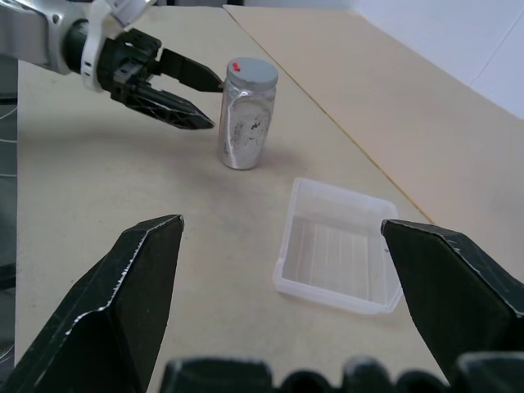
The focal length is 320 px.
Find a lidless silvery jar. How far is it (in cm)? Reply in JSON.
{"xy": [250, 88], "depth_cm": 29.6}
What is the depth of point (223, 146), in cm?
34.9
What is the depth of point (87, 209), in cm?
29.2
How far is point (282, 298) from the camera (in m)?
0.265
